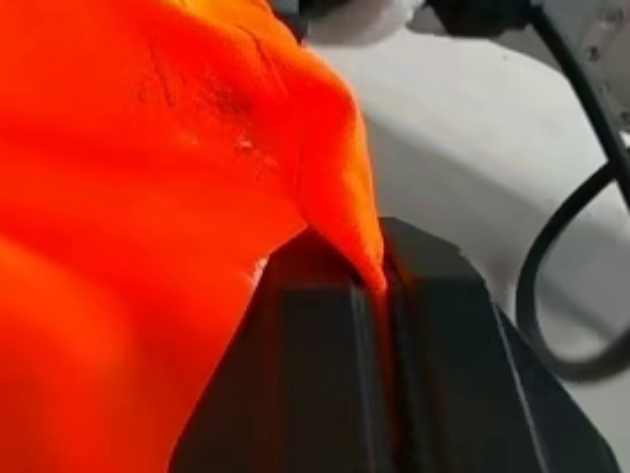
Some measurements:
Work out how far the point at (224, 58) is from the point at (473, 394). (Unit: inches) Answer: 2.3
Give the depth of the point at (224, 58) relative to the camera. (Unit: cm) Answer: 10.9
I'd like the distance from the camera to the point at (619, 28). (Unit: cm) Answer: 22.1
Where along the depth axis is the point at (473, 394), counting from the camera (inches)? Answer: 2.6
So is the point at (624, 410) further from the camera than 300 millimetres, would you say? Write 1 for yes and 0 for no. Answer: 0
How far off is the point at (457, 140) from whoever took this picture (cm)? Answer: 31.9
